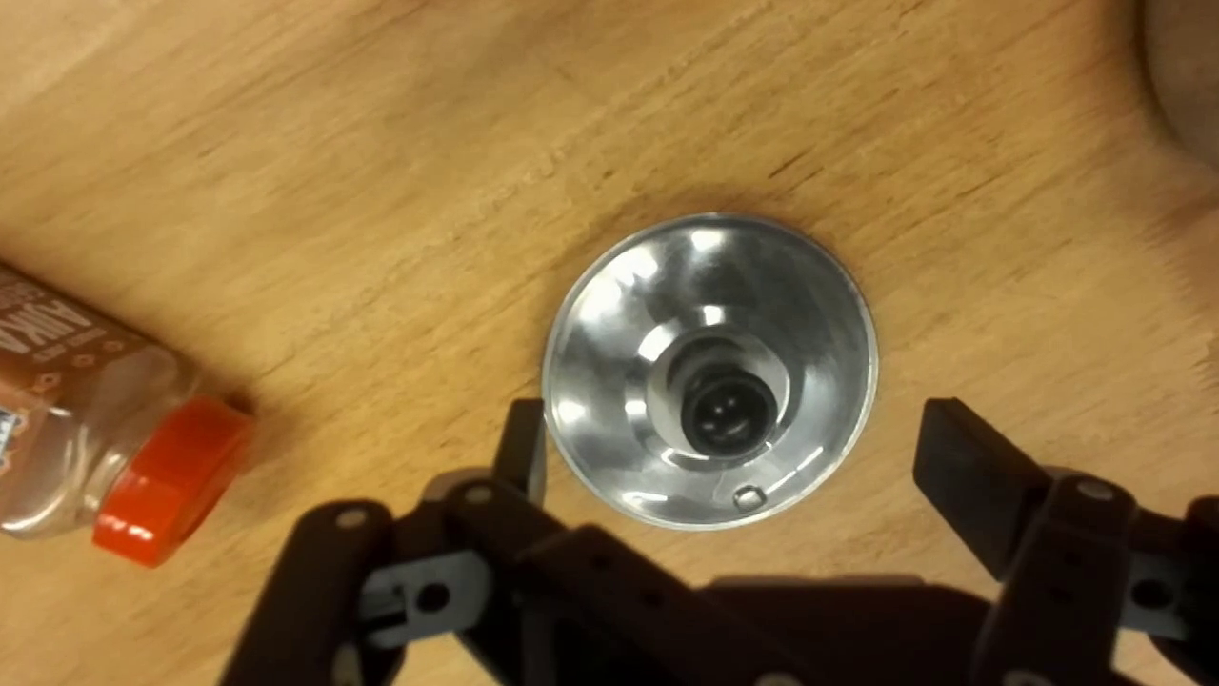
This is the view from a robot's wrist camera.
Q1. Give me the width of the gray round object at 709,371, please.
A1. around 9.5 centimetres

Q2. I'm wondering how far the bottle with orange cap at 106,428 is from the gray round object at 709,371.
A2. around 14.6 centimetres

